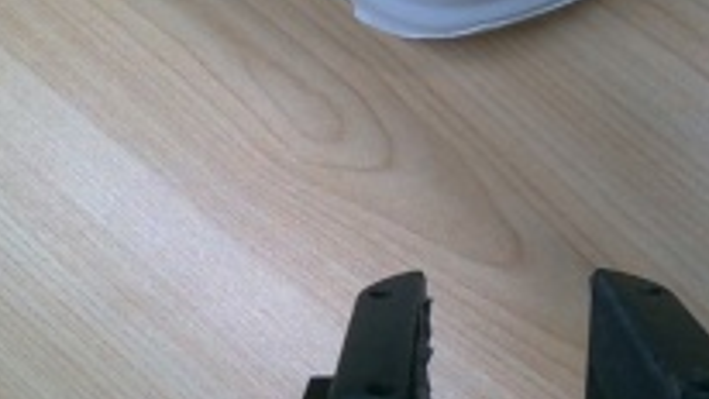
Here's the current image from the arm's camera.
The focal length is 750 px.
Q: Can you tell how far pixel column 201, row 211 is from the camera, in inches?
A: Approximately 7.2 inches.
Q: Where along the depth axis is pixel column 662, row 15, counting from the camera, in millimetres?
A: The depth is 160 millimetres.
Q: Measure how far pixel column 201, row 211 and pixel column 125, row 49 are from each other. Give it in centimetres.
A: Straight line: 4.5 centimetres.
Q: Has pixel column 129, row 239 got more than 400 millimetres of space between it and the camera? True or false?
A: False
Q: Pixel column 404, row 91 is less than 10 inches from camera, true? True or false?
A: True
